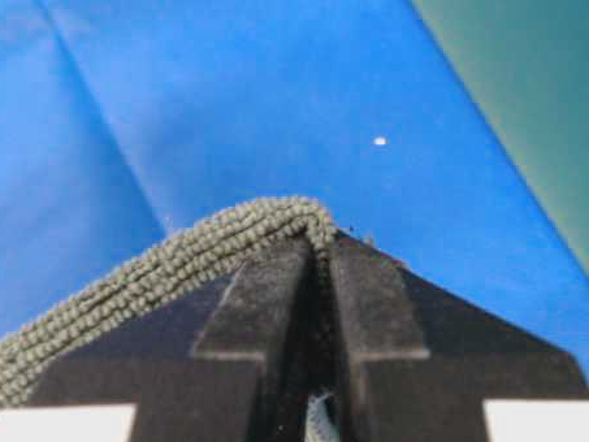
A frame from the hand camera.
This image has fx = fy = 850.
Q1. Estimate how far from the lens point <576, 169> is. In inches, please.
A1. Maybe 11.4 inches.

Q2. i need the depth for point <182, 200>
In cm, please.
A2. 31.4 centimetres or so.

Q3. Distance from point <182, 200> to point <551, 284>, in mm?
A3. I get 138 millimetres.

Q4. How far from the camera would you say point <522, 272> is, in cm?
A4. Looks like 30.4 centimetres.

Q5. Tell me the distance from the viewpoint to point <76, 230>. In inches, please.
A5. I'd say 12.2 inches.

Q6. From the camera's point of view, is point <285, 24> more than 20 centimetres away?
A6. yes

